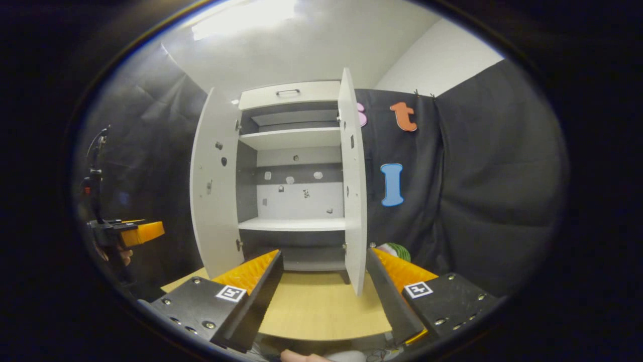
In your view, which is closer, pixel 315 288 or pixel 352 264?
pixel 352 264

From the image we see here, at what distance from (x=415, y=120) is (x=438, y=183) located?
601 mm

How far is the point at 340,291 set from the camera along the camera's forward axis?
23.67 inches

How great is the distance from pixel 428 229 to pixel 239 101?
1584mm

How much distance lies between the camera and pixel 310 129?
65.0cm

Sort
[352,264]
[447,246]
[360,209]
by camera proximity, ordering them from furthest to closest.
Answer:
[447,246]
[352,264]
[360,209]

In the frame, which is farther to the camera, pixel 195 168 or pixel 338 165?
pixel 338 165

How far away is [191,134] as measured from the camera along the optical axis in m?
0.786

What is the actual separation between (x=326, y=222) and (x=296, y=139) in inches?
18.68

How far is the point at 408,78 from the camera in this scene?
1.408 meters

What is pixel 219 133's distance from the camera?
0.512 metres

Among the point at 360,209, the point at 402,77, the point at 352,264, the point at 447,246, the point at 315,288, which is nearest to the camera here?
the point at 360,209

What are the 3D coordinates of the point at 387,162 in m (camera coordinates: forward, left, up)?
(1.054, -0.455, 0.180)

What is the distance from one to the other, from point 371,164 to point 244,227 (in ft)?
2.895

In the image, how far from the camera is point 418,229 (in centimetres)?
104.5

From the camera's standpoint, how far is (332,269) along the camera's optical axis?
633 millimetres

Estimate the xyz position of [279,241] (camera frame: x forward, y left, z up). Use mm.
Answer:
(921, 266, -398)

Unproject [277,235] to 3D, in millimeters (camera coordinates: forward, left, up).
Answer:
(923, 279, -353)

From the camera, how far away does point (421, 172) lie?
3.356 ft

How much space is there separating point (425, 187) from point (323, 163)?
2.503 ft

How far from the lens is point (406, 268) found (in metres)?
0.100

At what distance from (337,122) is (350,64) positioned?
1.930 meters

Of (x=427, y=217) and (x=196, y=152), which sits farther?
(x=427, y=217)
